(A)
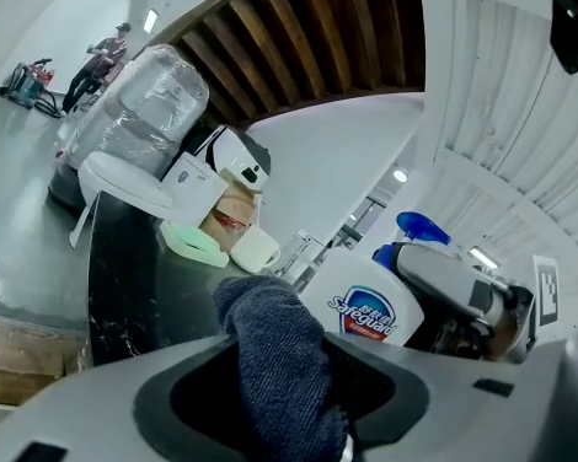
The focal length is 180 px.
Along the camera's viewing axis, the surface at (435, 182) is 7.2 feet out.
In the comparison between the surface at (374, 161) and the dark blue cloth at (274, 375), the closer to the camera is the dark blue cloth at (274, 375).
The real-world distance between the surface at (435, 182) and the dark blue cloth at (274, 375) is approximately 10.0 feet.
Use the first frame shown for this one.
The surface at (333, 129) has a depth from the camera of 5.3 feet.
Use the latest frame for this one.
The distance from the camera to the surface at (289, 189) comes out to 5.1 feet.
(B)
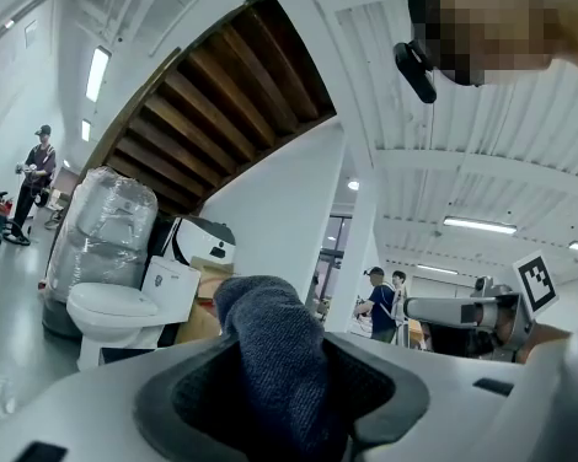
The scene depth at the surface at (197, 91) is 4.2 feet.
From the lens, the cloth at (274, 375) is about 0.2 feet away.
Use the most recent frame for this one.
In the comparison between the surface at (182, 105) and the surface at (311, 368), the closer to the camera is the surface at (311, 368).
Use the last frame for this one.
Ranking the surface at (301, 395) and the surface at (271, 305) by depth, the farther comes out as the surface at (271, 305).
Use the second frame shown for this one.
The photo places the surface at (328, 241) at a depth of 20.3 feet.
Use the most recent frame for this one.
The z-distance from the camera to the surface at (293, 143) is 6.4 feet.
